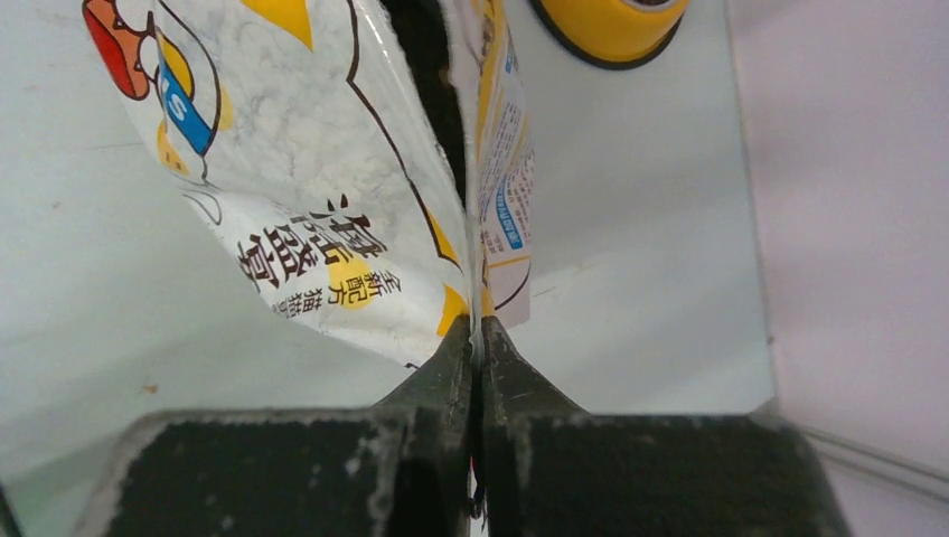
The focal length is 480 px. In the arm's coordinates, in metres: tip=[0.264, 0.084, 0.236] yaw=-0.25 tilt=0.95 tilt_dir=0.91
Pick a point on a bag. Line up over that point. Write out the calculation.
Bag: at (337, 179)
Where the gripper would land: (329, 284)
Error right in the image ≈ -0.036 m
Error up in the image ≈ 0.047 m
Image right, in the arm's axes = (cos(yaw), sin(yaw)) = (cos(-0.25), sin(-0.25)) = (0.969, -0.247)
Image up, in the arm's axes = (-sin(yaw), cos(yaw)) = (0.247, 0.969)
Move = error right × image right + error up × image up = -0.036 × (0.969, -0.247) + 0.047 × (0.247, 0.969) = (-0.023, 0.054) m
New position = tip + move = (0.264, 0.084) + (-0.023, 0.054) = (0.241, 0.138) m
Length of the move = √((-0.023)² + 0.054²) = 0.059 m
Lined up before moving (within 0.02 m)? 0.059 ≥ 0.02, so no
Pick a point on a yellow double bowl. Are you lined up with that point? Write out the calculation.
Yellow double bowl: at (614, 33)
Where the gripper would land: (329, 284)
Error right in the image ≈ 0.248 m
Error up in the image ≈ 0.216 m
Image right, in the arm's axes = (cos(yaw), sin(yaw)) = (cos(-0.25), sin(-0.25)) = (0.969, -0.247)
Image up, in the arm's axes = (-sin(yaw), cos(yaw)) = (0.247, 0.969)
Move = error right × image right + error up × image up = 0.248 × (0.969, -0.247) + 0.216 × (0.247, 0.969) = (0.294, 0.148) m
New position = tip + move = (0.264, 0.084) + (0.294, 0.148) = (0.558, 0.232) m
Length of the move = √(0.294² + 0.148²) = 0.329 m
Lined up (within 0.02 m)? 0.329 ≥ 0.02, so no
